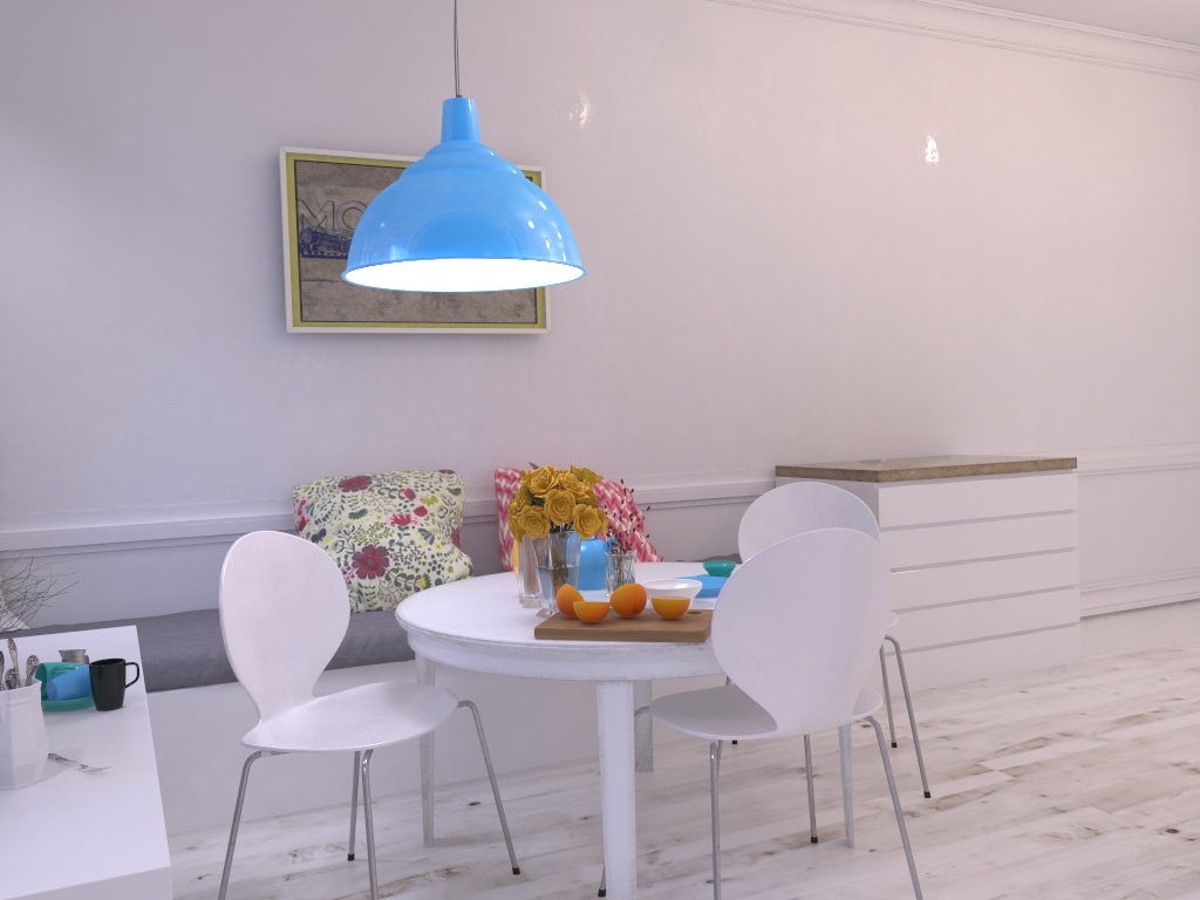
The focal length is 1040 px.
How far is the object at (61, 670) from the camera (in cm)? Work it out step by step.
Edges: (34, 678), (88, 678)
Physical size ≈ 9.2 cm
Size in pixels = 88 - 34 = 54 px
Distance from the camera = focal length * physical size / size in pixels = 1040 * 9.2 / 54 = 177.2 cm
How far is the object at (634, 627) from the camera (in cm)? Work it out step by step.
Edges: (539, 623), (711, 626)
Physical size ≈ 35.7 cm
Size in pixels = sqrt((711 - 539)^2 + (626 - 623)^2) = 172 px
Distance from the camera = focal length * physical size / size in pixels = 1040 * 35.7 / 172 = 215.9 cm
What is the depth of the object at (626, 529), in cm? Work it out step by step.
Edges: (603, 479), (618, 588)
Physical size ≈ 27.4 cm
Size in pixels = sqrt((618 - 603)^2 + (588 - 479)^2) = 110 px
Distance from the camera = focal length * physical size / size in pixels = 1040 * 27.4 / 110 = 259.1 cm
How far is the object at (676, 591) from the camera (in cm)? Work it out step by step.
Edges: (642, 585), (701, 587)
Physical size ≈ 13.7 cm
Size in pixels = sqrt((701 - 642)^2 + (587 - 585)^2) = 59 px
Distance from the camera = focal length * physical size / size in pixels = 1040 * 13.7 / 59 = 241.5 cm
